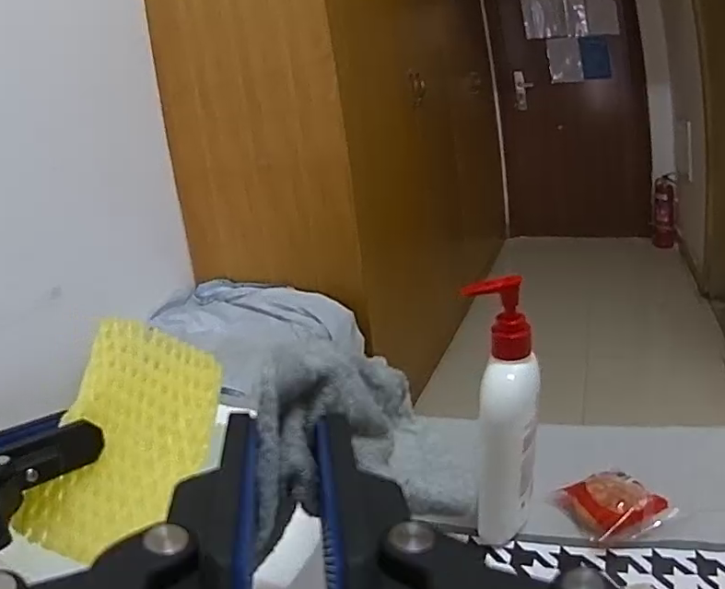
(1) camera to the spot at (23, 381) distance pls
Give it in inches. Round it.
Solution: 46 in
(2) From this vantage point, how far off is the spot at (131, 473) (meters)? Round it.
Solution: 0.21 m
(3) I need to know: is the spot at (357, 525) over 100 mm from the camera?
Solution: No
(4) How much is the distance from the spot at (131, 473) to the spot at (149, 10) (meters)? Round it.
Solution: 1.65 m
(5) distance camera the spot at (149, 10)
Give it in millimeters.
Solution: 1461 mm
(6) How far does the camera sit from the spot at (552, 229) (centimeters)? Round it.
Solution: 374 cm
